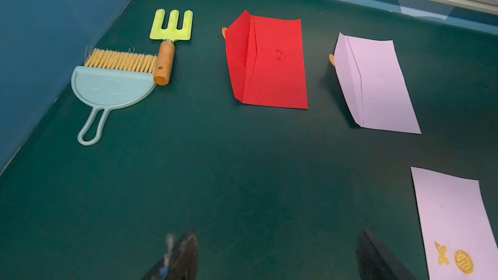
Left or right: where is the gold emblem near x=442, y=249 relative to the jaws?
=> Right.
Left or right: where is the gold seal near x=463, y=260 relative to the jaws?
=> Right.
Left or right: where is the purple envelope near x=368, y=67 relative to the jaws?
=> Right.
tcp to the gold emblem near x=442, y=249 along the approach axis, how far
Roughly is fine.
=> About 0.11 m.
How much higher or lower than the tool line is the gold seal near x=463, y=260, as seen by the wrist camera? Roughly is fine.
=> 0.20 m down.
